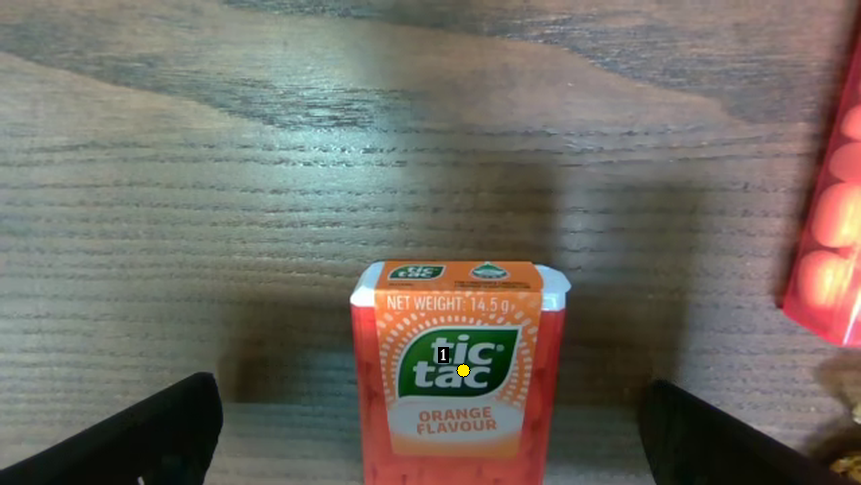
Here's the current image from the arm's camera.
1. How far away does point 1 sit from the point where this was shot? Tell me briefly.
About 8.0 centimetres.
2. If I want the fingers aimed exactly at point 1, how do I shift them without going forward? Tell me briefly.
Translate 0.8 centimetres right and 1.9 centimetres up.
